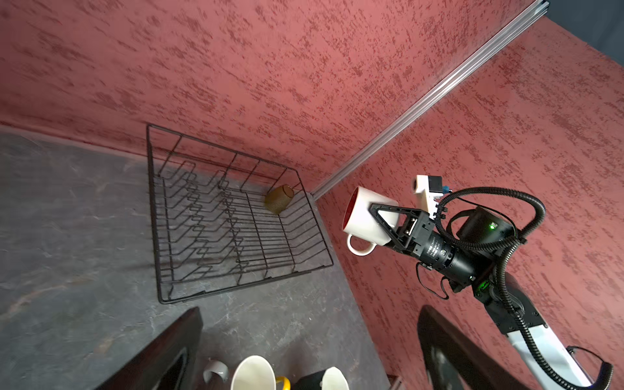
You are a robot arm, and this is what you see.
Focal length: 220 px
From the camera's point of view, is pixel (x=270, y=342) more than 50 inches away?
No.
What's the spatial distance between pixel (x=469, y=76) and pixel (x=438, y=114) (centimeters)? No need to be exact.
Roughly 14 centimeters.
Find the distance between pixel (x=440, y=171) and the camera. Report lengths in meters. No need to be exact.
Estimated at 0.77 meters.
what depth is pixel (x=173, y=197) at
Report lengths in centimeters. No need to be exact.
That's 52 centimeters.
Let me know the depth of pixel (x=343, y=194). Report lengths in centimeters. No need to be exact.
Depth: 99 centimeters.
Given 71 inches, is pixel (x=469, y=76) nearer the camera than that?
Yes.
